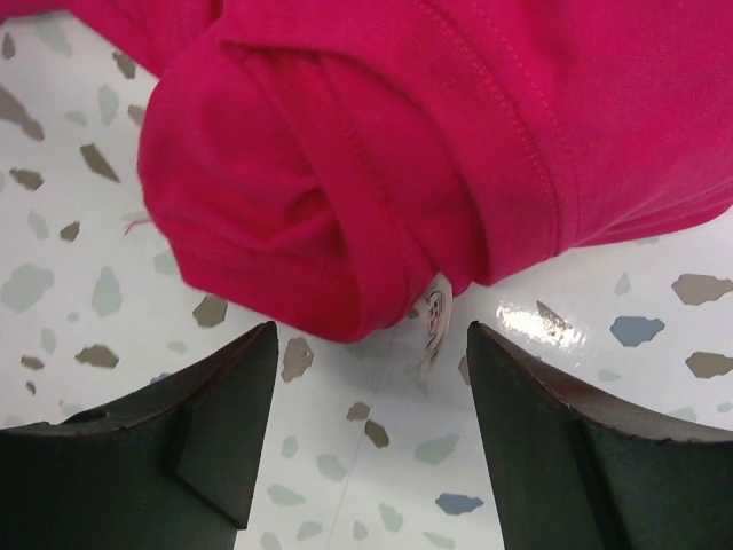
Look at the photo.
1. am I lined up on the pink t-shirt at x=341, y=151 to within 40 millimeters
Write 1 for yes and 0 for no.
0
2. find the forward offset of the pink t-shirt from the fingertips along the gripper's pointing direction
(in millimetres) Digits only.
30
